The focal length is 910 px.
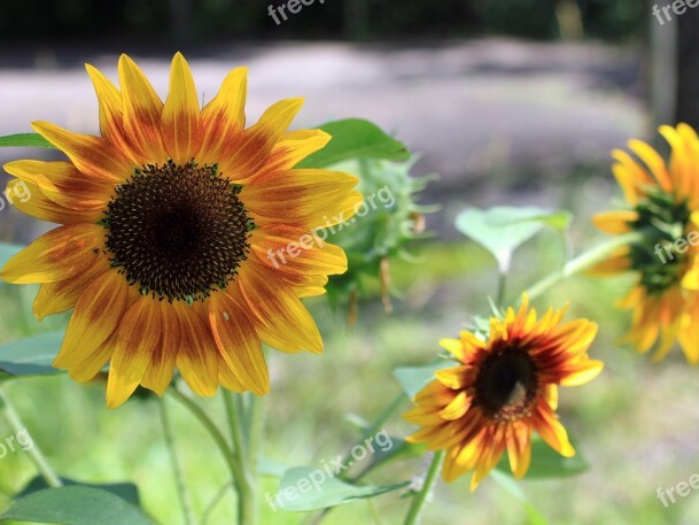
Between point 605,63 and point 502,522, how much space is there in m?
6.74

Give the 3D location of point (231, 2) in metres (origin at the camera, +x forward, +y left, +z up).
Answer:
(8.98, 1.16, 2.55)

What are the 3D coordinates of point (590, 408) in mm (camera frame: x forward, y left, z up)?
(2141, -568, -343)

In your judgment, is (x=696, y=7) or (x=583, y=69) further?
(x=583, y=69)

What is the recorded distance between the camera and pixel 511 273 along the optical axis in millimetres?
2665

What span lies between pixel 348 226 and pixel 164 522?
1015 millimetres

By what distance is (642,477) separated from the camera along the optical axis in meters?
1.93

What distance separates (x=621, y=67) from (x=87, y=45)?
4.92 m

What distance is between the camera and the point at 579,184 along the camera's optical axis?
355 centimetres

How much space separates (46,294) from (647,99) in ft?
10.6

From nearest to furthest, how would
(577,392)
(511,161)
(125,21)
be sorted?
(577,392)
(511,161)
(125,21)

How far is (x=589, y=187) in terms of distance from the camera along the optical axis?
3.52m

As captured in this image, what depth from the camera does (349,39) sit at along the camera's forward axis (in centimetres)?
922

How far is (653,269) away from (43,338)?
0.42 meters

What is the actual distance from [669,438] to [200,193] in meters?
1.88

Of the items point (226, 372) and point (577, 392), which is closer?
point (226, 372)

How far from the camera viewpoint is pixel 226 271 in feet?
1.57

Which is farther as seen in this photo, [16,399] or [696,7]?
[696,7]

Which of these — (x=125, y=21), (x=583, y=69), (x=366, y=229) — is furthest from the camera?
(x=125, y=21)

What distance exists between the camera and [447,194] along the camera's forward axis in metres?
3.74

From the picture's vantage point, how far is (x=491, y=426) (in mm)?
519

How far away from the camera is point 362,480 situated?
553mm

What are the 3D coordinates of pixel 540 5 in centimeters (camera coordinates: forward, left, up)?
(909, -191, 257)
